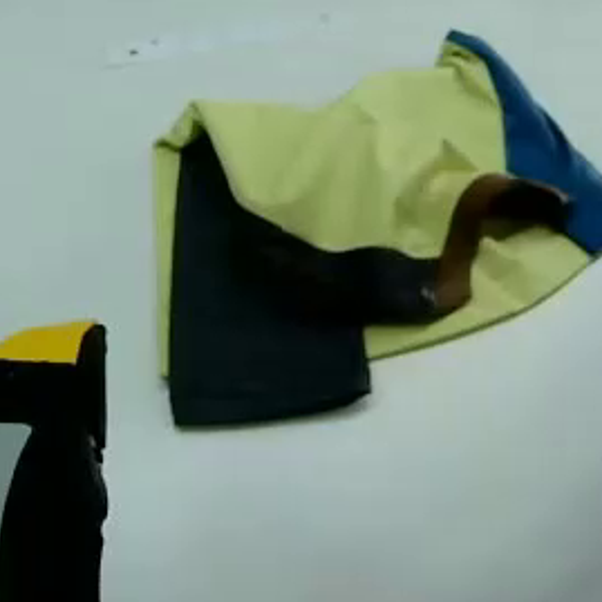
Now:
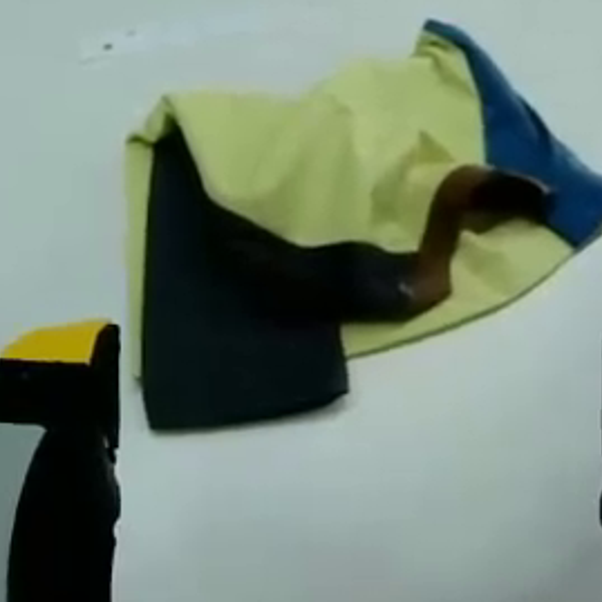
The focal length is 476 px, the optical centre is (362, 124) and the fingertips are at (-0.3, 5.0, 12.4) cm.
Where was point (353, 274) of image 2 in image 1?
[376, 278]
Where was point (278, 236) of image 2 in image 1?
[304, 240]
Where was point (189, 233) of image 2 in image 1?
[215, 237]
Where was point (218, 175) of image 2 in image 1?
[245, 181]
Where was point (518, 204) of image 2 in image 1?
[537, 213]
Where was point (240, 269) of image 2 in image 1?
[266, 272]
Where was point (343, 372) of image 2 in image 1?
[365, 373]
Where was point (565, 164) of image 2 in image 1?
[583, 174]
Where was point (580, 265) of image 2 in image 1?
[597, 273]
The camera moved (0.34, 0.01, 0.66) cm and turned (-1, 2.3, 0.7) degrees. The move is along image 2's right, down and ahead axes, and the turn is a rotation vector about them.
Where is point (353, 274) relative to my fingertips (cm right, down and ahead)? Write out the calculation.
Match in image 1: (376, 278)
Lens distortion: small
Corrected for the turn = (376, 278) rotated by (1, -2.3, -0.7) degrees = (359, 269)
Disparity in x = 359 − 353 = 6 px, too small to triangulate
Depth by eye ≈ 21.1 cm
Right of the camera ≈ -0.4 cm
Down from the camera ≈ 6.8 cm
From the fingertips = (right, down, depth) − fingertips = (-0.4, 6.8, 21.1) − (-0.3, 5.0, 12.4) = (-0.1, 1.8, 8.7) cm
Between the fingers? no
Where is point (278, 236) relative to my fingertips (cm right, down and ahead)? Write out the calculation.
Match in image 1: (304, 240)
Lens distortion: small
Corrected for the turn = (304, 240) rotated by (1, -2.3, -0.7) degrees = (286, 233)
Disparity in x = 286 − 278 = 8 px, too small to triangulate
Depth by eye ≈ 23.5 cm
Right of the camera ≈ -4.3 cm
Down from the camera ≈ 5.7 cm
From the fingertips = (right, down, depth) − fingertips = (-4.3, 5.7, 23.5) − (-0.3, 5.0, 12.4) = (-4.0, 0.7, 11.1) cm
Between the fingers? no
